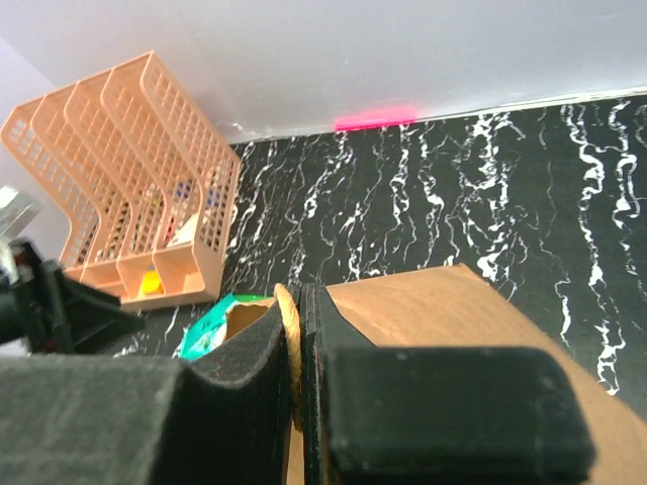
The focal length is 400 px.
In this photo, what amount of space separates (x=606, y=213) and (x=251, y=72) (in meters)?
0.619

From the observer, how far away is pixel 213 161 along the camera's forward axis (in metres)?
0.749

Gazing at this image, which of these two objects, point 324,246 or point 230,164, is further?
point 230,164

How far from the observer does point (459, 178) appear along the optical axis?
2.055 feet

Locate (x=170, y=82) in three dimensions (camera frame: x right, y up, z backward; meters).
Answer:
(-0.257, 0.274, -0.660)

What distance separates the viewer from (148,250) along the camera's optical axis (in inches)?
30.01

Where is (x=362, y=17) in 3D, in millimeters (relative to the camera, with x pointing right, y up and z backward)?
(58, 350, -603)

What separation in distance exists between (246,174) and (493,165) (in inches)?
18.54

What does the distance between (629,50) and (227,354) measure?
726 millimetres

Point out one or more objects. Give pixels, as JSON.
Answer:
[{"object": "paper bag", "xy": [445, 313]}]

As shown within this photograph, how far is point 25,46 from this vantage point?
0.796m

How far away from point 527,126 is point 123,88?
664 mm

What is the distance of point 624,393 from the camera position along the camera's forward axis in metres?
0.418

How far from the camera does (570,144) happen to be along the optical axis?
0.583 m

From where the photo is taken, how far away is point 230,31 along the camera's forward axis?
0.674 meters

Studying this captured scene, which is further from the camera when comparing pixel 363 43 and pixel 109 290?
pixel 109 290

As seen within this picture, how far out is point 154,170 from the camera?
701 millimetres

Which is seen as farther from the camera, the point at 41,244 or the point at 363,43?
the point at 41,244
